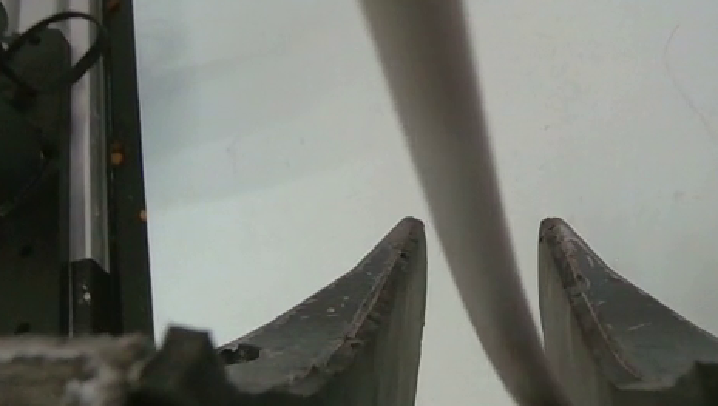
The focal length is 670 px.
Q: distance between the surface at <238, 82> and the surface at <275, 74>? Use inches. Answer in JSON.
Answer: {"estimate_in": 0.8}
Find the distance between the surface at <5, 272> and the surface at <518, 198>. Use inches. Answer in JSON.
Answer: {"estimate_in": 9.8}
In this picture, how far from the camera is the surface at <238, 82>? Use inches. Answer in JSON.
Answer: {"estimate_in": 15.8}
